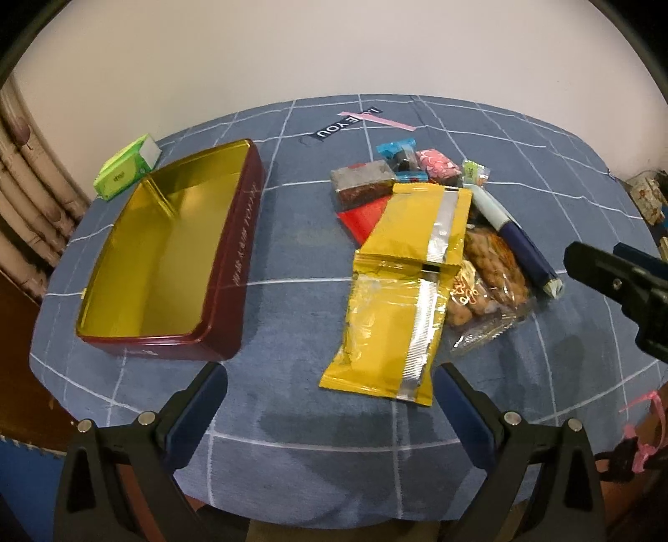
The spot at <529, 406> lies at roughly 128 mm from the camera.
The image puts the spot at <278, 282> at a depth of 209 mm.
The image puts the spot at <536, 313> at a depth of 162 mm.
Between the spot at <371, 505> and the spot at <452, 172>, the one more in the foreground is the spot at <371, 505>.
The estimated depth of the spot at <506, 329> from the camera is 149 mm.
